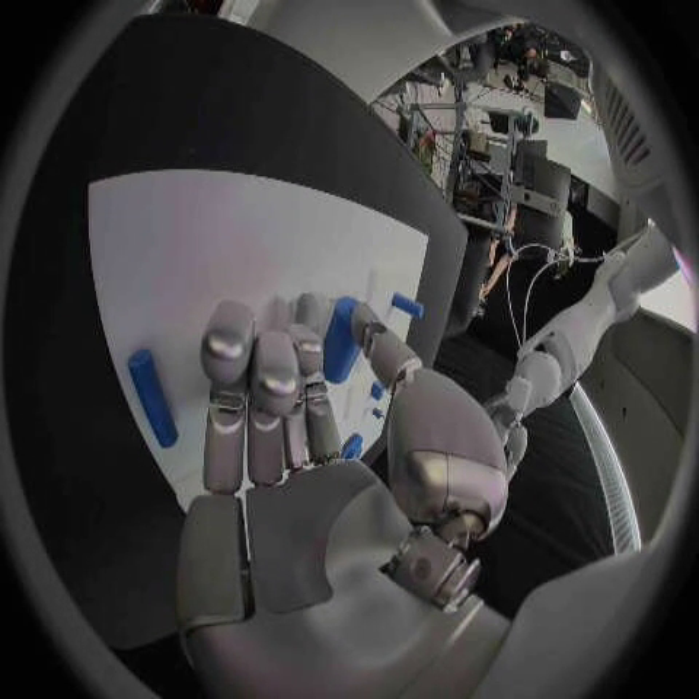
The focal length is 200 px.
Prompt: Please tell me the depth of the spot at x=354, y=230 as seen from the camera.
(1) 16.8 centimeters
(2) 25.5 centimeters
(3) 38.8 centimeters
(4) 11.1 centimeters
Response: (1) 16.8 centimeters

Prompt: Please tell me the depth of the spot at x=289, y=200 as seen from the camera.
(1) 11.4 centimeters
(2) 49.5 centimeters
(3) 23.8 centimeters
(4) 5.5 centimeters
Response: (1) 11.4 centimeters

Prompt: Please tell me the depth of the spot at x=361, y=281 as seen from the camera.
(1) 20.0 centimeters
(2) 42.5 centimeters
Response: (1) 20.0 centimeters

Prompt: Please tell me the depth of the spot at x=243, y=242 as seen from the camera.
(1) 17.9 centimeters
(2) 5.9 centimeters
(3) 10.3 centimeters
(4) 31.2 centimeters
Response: (3) 10.3 centimeters

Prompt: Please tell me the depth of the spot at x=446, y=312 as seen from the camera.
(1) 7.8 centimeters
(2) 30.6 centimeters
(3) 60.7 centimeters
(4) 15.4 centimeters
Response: (3) 60.7 centimeters

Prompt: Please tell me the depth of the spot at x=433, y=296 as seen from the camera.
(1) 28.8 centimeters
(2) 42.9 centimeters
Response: (2) 42.9 centimeters

